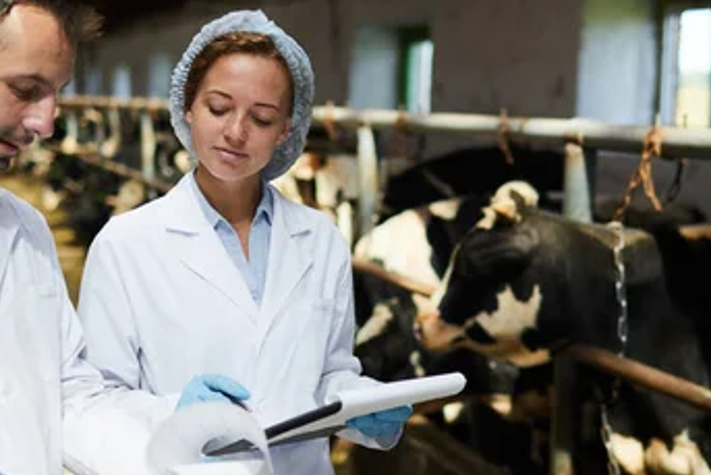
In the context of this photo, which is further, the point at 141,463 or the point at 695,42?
the point at 695,42

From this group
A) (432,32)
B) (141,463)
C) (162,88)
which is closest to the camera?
(141,463)

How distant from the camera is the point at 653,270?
14.0ft

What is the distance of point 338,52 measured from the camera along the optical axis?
11018 mm

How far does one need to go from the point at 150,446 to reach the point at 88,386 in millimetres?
284

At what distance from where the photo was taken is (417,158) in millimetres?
7492

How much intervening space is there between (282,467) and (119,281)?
19.2 inches

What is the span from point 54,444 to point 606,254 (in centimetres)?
266

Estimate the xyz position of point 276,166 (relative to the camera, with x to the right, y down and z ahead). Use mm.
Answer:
(-168, -150, 2554)

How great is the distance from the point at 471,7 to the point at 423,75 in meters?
2.05

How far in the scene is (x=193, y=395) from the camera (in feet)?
6.63

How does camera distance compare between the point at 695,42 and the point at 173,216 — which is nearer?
the point at 173,216

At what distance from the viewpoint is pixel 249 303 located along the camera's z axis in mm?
2359

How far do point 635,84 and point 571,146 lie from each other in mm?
3059

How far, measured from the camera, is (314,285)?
8.03 ft

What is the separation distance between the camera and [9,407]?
6.23ft

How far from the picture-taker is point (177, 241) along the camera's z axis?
238 cm

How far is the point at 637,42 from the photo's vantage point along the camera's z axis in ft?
23.4

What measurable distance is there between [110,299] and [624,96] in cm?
529

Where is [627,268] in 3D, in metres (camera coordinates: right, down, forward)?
(0.98, 0.11, 4.25)

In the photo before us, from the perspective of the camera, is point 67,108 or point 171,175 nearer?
point 171,175

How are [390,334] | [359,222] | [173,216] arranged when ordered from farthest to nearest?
[359,222] → [390,334] → [173,216]

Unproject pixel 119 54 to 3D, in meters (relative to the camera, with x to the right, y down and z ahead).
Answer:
(-4.55, -3.51, 23.26)
